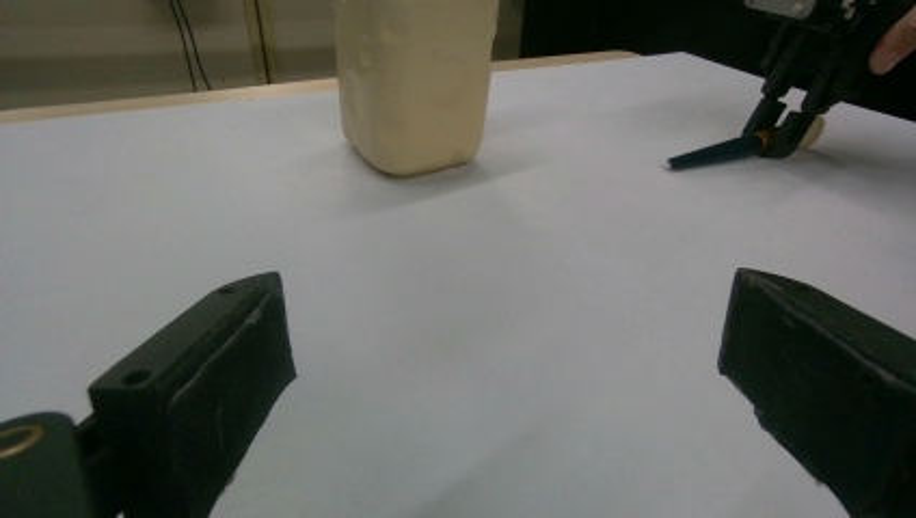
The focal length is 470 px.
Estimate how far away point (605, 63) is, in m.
0.594
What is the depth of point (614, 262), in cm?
25.6
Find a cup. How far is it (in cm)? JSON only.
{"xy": [418, 83], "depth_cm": 26.8}
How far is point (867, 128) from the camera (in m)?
0.474
